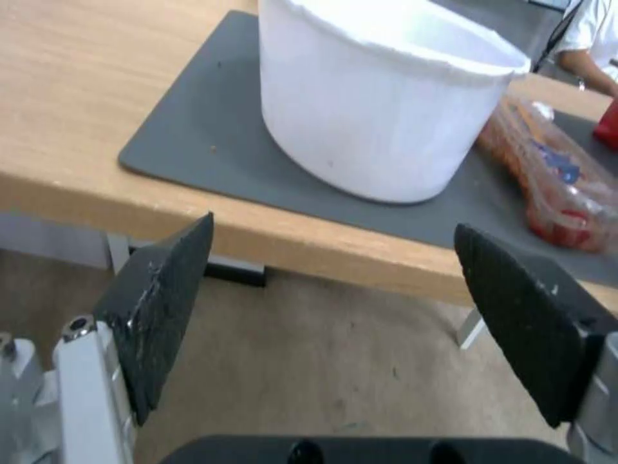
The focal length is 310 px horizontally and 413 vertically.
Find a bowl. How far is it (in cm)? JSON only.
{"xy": [380, 109], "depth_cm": 20.2}
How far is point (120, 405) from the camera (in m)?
0.07
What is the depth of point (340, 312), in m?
1.17
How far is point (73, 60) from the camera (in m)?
0.29
